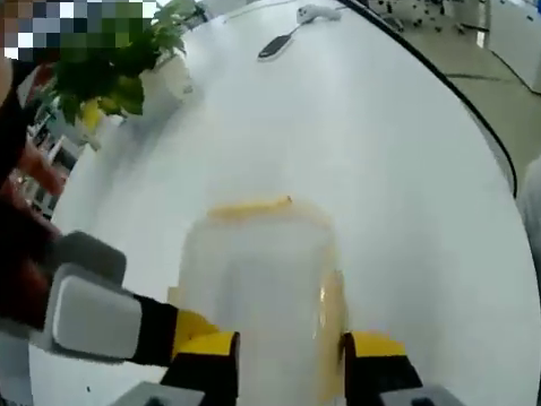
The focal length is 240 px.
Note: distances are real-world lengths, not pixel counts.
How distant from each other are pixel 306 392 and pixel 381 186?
19.7 cm

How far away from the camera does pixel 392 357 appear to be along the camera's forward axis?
0.072 meters

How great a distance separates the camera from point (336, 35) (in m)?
0.426

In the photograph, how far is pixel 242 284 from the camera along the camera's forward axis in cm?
21.4

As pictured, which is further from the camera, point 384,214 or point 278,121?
point 278,121

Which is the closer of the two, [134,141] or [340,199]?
[340,199]

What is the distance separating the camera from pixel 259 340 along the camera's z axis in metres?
0.180

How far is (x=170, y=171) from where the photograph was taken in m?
0.357

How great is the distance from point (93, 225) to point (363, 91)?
55.4 cm

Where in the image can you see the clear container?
[263,316]

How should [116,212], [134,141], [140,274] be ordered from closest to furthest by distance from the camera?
[140,274], [116,212], [134,141]

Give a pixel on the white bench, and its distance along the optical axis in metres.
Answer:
(386,147), 0.230 metres

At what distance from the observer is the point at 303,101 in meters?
0.320

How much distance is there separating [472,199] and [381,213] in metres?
0.096

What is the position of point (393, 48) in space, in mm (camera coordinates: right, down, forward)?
(219, -300, 334)

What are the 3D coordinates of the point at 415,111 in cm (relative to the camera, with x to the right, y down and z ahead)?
(17.6, -11.9, 24.0)

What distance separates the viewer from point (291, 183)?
0.823 feet

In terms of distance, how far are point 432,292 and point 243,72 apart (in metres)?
0.499

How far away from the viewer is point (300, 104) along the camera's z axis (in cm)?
31.8

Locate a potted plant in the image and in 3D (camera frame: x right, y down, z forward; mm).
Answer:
(120, 54), at (-280, -276, 309)
